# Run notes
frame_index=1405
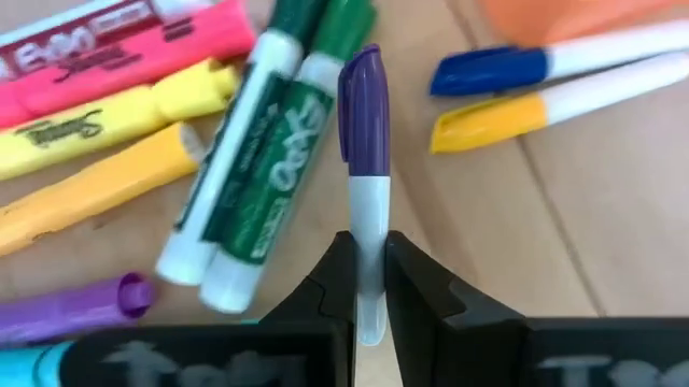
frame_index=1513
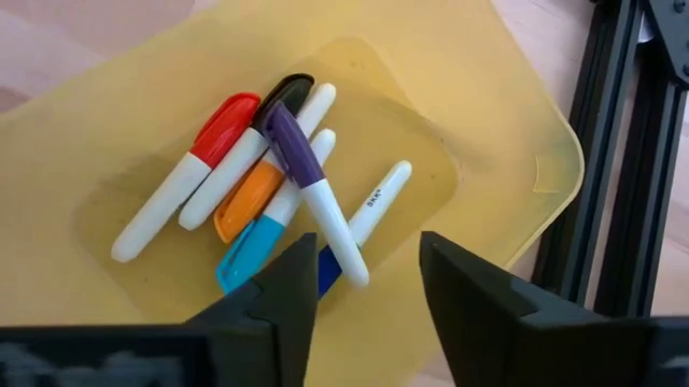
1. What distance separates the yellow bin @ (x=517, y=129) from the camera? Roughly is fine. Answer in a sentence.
The yellow bin @ (x=517, y=129) has a depth from the camera of 217 millimetres.
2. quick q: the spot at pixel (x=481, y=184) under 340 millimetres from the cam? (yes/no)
Yes
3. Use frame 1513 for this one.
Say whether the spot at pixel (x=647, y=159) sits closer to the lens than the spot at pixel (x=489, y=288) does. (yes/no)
No
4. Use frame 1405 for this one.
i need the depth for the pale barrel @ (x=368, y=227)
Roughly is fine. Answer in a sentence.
Looking through the camera, the pale barrel @ (x=368, y=227) is about 99 millimetres away.
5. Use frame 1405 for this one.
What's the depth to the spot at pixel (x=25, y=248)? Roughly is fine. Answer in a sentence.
The spot at pixel (x=25, y=248) lies at roughly 144 millimetres from the camera.
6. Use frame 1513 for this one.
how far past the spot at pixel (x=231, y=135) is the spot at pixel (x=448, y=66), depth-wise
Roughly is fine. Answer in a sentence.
Along the optical axis, the spot at pixel (x=448, y=66) lies beyond the spot at pixel (x=231, y=135) by 53 millimetres.
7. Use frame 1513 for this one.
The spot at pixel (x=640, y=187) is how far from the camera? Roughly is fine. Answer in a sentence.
The depth of the spot at pixel (x=640, y=187) is 232 millimetres.
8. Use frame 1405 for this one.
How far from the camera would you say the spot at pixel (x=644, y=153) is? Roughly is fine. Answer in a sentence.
The z-distance from the camera to the spot at pixel (x=644, y=153) is 119 millimetres.
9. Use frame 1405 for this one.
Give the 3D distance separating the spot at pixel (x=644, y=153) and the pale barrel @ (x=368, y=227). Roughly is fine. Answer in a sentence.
Going straight from the spot at pixel (x=644, y=153) to the pale barrel @ (x=368, y=227) covers 101 millimetres.
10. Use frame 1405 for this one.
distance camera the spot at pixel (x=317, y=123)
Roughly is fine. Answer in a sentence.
The depth of the spot at pixel (x=317, y=123) is 118 millimetres.
